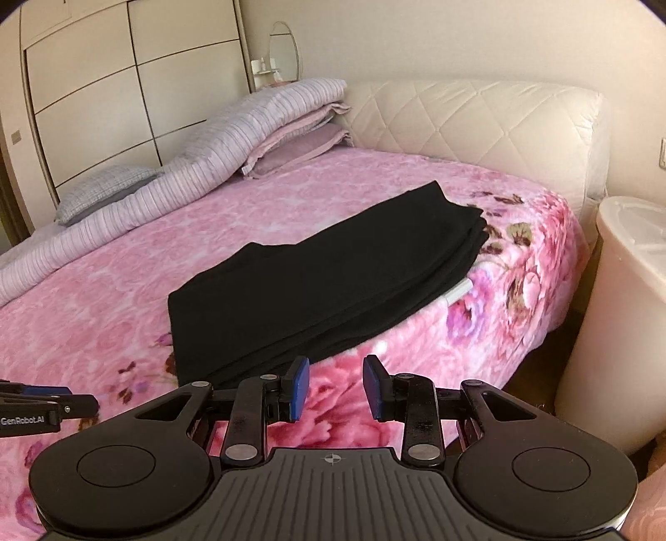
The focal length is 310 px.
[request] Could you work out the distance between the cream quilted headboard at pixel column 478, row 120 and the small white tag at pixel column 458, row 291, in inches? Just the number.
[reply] 22.6
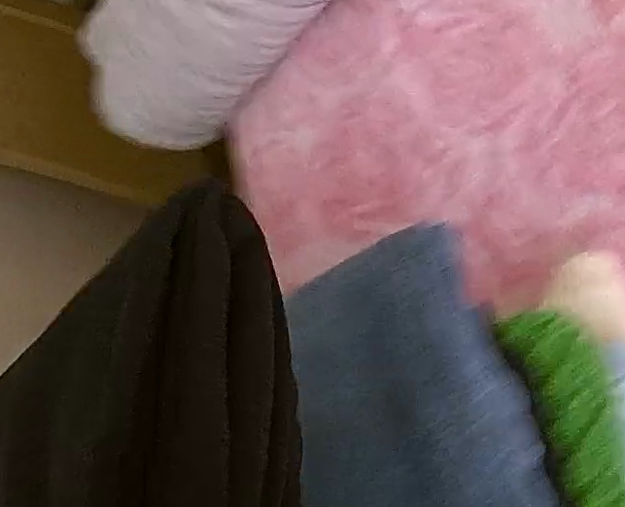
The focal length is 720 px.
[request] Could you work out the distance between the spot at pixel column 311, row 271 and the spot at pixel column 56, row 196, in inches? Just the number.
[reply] 48.5
